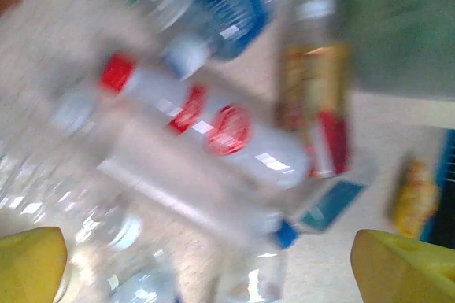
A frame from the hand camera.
**Question:** How far across, left or right, is the red-capped bottle at (203, 125) from the jaws, in centimetres?
**Answer:** left: 0.4 centimetres

**Question:** Project the fingertip-to-red-capped bottle at (203, 125) vector onto the approach axis: how long is it, in centimetres?
**Answer:** roughly 15.3 centimetres

